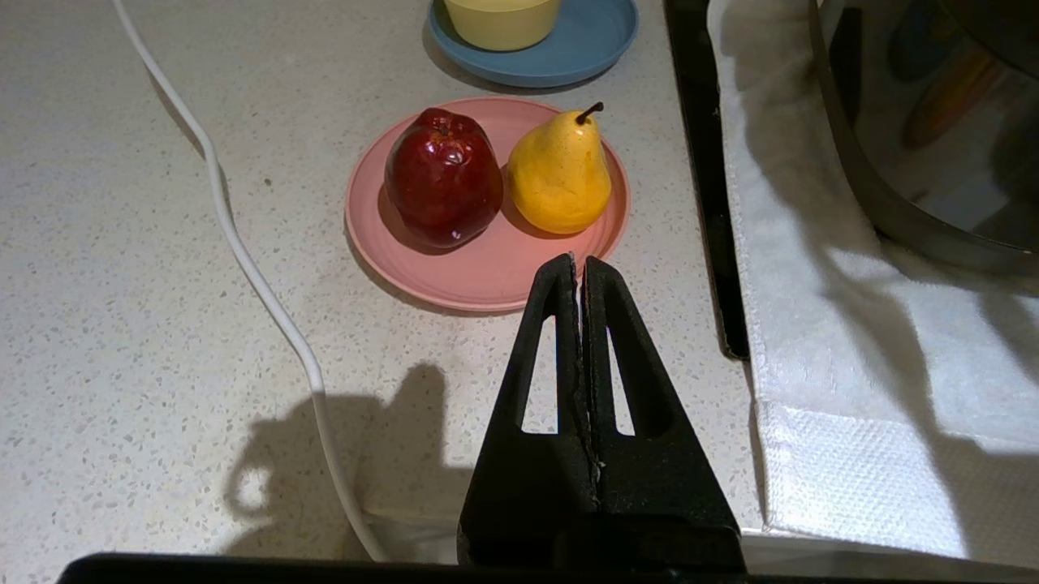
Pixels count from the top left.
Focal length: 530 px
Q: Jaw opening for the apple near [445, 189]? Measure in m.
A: 0.068
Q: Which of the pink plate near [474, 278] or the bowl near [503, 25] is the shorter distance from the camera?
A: pink plate
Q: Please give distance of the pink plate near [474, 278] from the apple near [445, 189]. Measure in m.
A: 0.069
